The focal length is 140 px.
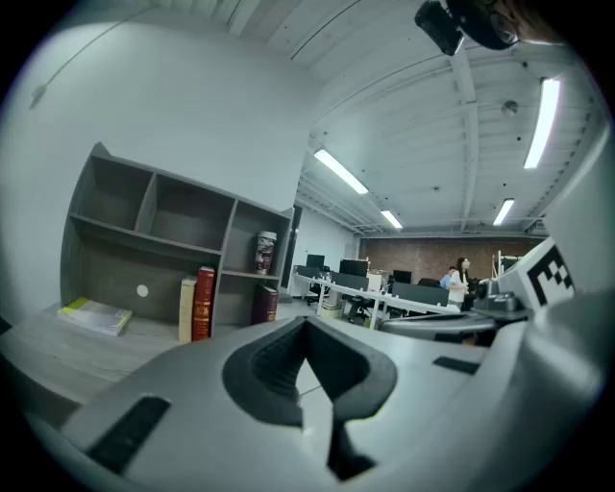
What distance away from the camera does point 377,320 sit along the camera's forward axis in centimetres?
218.8

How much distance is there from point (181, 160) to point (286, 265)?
3314 millimetres

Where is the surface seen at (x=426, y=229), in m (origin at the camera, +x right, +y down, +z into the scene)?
(3.842, -0.533, 3.837)

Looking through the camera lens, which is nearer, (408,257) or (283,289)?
(283,289)

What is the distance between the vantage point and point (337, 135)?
1681 millimetres

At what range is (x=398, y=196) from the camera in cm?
277.5

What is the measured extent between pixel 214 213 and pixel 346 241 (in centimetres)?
472.5

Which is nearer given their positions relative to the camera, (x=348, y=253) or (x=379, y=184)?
(x=379, y=184)

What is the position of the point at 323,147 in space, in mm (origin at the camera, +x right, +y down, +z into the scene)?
(207, -1154, 1503)

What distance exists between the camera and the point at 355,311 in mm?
2486

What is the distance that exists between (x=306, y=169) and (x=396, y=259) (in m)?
4.036

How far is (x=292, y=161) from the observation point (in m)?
0.806

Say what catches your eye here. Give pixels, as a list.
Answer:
- person (464, 273)

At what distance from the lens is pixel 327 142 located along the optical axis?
184.3 centimetres

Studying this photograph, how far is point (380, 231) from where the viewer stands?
473.1cm

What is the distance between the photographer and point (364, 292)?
6.998 ft

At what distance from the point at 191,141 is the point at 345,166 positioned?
179.7 cm

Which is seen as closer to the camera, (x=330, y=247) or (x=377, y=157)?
(x=377, y=157)
